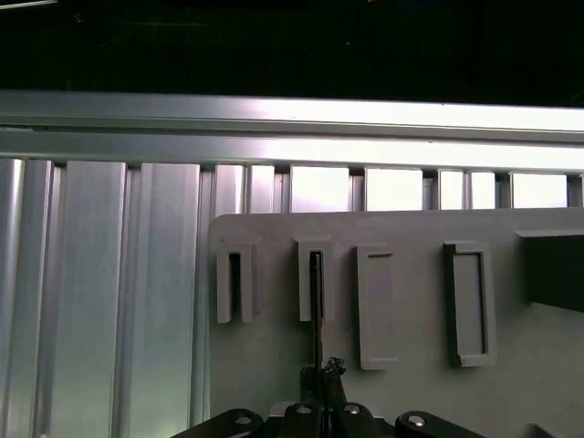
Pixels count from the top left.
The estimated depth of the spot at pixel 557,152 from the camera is 19.5 cm.
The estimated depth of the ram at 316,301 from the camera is 16.5 cm.
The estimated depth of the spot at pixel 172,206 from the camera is 18.7 cm.
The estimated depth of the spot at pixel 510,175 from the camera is 19.4 cm.
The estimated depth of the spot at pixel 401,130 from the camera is 19.3 cm.
